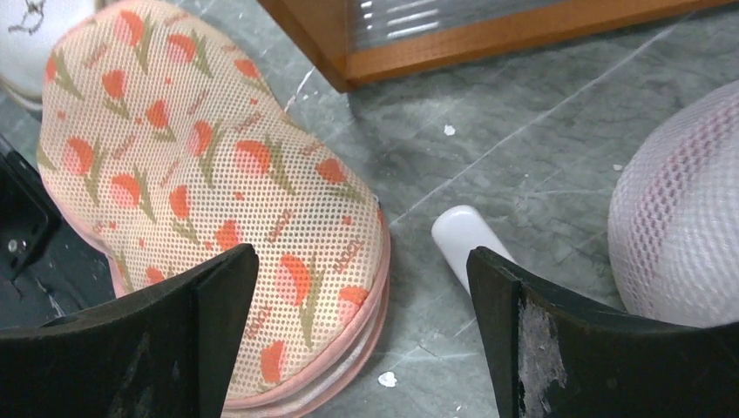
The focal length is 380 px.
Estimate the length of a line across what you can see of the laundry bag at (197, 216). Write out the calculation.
Physical span ≈ 17.7 cm
Opposite edges: (115, 289), (300, 128)
Apparent span = sqrt((300 - 115)^2 + (289 - 128)^2) = 245 px
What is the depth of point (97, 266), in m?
0.31
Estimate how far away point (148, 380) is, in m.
0.08
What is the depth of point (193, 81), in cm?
27.1
